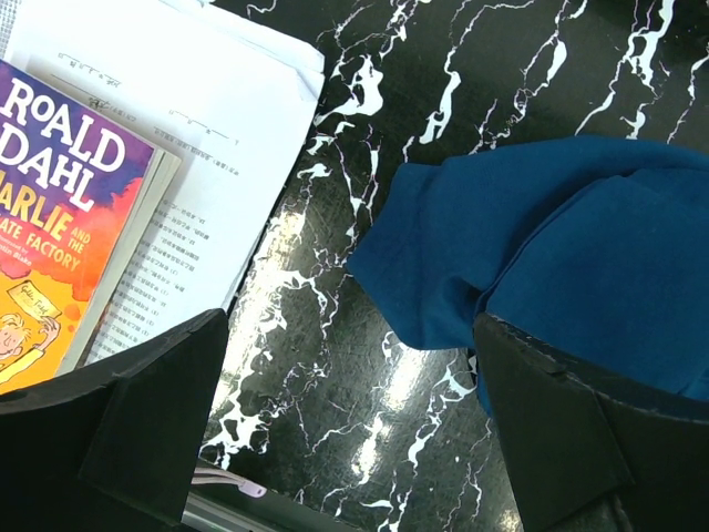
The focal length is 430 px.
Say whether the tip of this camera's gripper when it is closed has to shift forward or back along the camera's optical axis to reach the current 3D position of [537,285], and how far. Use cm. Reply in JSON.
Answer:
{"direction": "forward", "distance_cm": 10.2}

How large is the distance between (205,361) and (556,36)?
0.30m

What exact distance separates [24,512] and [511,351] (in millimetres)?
107

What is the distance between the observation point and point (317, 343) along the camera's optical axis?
1.012ft

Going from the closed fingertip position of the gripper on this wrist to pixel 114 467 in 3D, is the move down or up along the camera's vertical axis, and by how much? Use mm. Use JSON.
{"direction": "down", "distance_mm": 18}

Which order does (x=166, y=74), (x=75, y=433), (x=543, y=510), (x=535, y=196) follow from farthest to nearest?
1. (x=166, y=74)
2. (x=535, y=196)
3. (x=543, y=510)
4. (x=75, y=433)

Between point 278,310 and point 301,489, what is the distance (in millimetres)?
135

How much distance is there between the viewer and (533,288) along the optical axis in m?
0.25

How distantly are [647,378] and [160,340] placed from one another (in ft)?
0.82

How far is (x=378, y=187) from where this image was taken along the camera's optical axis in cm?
29.8

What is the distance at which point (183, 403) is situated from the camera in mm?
113

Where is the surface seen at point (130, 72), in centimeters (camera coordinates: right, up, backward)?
(-15.4, 13.5, -29.1)

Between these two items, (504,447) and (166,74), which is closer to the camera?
(504,447)

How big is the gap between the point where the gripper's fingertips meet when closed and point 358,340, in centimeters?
16.1

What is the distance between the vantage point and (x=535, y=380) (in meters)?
0.10

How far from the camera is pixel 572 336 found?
0.836 feet

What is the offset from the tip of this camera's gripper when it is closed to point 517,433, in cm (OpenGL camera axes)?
(4.4, -2.4, 3.6)

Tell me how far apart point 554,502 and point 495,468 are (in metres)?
0.25

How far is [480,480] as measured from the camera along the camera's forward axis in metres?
0.31

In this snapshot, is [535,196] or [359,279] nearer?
[535,196]

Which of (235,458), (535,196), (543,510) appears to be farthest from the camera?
(235,458)

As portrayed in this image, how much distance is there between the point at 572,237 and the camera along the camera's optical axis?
0.24m

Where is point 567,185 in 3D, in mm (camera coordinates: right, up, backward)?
(122, 48, -246)

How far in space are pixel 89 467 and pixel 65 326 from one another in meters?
0.24

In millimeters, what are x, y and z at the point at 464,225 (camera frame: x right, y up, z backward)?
(62, 26, -248)

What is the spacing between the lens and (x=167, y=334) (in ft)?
0.39

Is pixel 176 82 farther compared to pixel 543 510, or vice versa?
pixel 176 82
